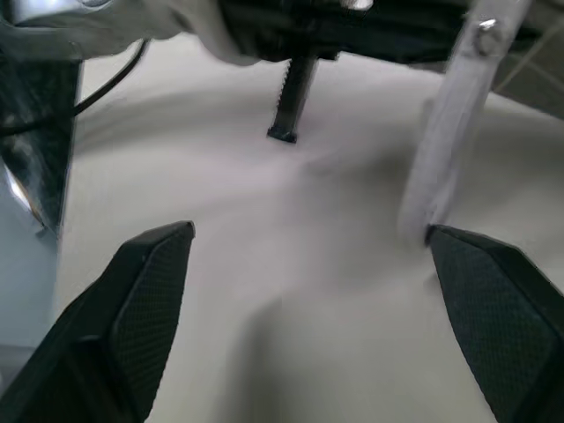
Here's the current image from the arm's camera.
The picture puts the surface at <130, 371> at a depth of 6.1cm.
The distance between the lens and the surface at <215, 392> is 10.1cm.
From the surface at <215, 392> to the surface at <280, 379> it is 2.0cm.
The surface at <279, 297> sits 12.3cm from the camera.
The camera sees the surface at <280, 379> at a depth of 10.6cm.
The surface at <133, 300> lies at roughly 6.2cm from the camera.
